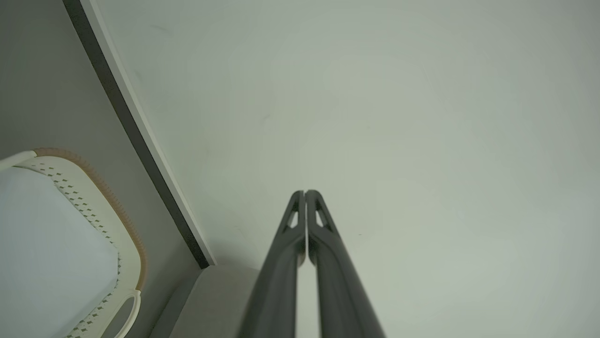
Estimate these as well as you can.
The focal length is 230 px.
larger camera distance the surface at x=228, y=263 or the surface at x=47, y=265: The surface at x=228, y=263
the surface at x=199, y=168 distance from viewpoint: 63.5 centimetres
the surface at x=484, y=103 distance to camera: 49.7 centimetres
